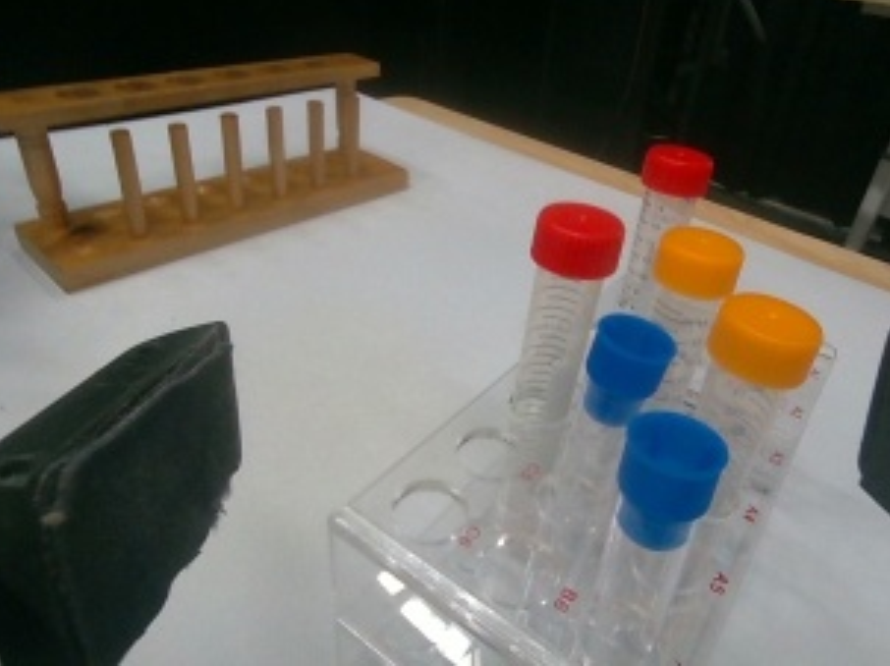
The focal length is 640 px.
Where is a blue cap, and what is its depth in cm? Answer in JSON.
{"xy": [676, 452], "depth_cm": 10.2}
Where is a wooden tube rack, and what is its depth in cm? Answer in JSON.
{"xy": [98, 243], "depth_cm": 34.7}
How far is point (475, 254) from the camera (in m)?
0.406
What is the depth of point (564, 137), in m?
1.632
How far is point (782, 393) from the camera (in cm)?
13.0
